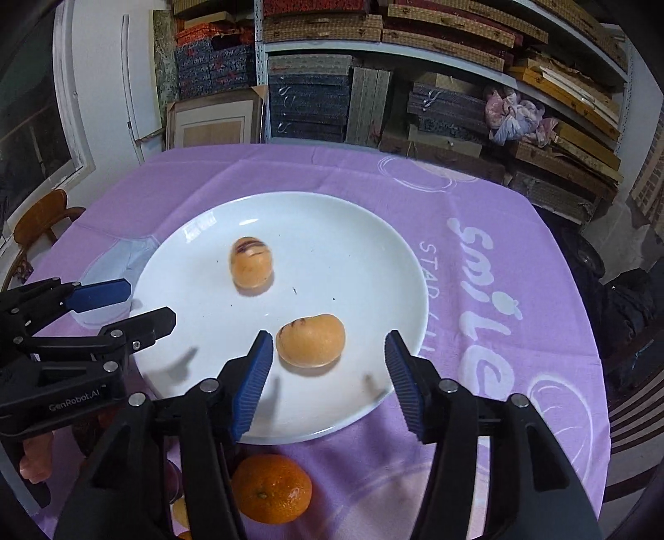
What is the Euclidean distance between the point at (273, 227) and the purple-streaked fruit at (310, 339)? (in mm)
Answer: 160
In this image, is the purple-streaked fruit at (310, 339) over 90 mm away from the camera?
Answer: yes
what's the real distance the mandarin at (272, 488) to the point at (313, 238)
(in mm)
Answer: 232
